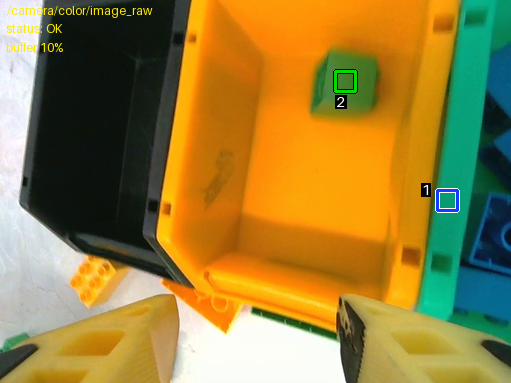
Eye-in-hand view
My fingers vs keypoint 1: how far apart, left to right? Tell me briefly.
From here, 2.7 inches to the right.
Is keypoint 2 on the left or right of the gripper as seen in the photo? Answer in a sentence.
For keypoint 2, it's right.
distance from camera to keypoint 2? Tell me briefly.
Estimated at 6.9 inches.
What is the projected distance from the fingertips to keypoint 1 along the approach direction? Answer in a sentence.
I'd say 1.3 inches.
